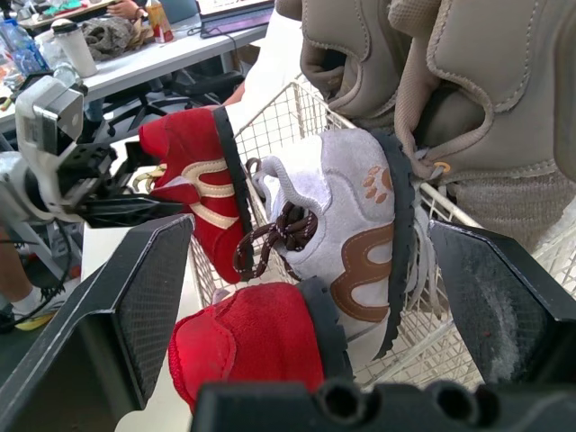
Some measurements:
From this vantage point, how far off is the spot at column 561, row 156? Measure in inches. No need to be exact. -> 5in
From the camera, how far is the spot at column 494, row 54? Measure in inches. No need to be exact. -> 4in
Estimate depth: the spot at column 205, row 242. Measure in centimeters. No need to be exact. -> 29cm
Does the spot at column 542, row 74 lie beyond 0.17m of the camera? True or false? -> false
